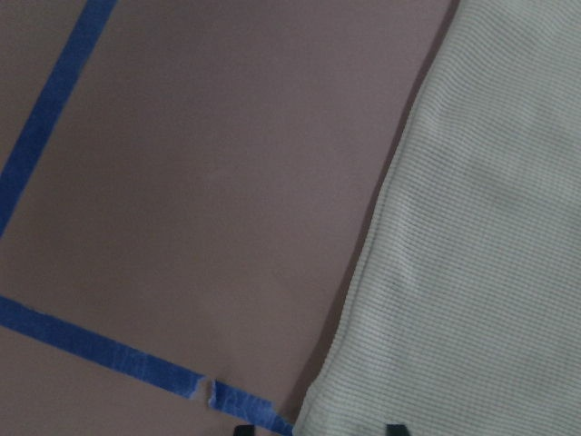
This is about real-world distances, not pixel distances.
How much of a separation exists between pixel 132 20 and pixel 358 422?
179mm

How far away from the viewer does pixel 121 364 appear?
0.516 ft

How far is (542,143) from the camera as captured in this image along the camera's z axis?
180 millimetres

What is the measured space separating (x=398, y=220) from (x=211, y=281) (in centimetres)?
7.8

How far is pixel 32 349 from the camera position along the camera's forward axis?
15.4 cm

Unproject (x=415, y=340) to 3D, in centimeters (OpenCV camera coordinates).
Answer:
(5.0, 4.8, 17.0)

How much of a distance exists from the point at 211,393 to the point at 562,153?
0.576ft

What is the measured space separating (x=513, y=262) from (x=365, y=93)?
93 mm

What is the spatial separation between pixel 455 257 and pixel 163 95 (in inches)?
5.23

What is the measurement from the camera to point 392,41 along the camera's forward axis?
175 mm

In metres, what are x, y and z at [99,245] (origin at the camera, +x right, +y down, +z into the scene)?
(-0.072, 0.009, 0.159)

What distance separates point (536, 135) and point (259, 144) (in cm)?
11.8

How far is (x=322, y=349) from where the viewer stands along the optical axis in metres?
0.17

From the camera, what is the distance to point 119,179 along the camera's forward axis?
0.527 feet

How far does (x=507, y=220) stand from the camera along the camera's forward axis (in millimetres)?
176

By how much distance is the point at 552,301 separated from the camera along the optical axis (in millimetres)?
176

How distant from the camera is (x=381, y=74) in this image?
174 millimetres

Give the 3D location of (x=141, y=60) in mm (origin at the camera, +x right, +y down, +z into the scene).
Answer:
(-58, -62, 163)
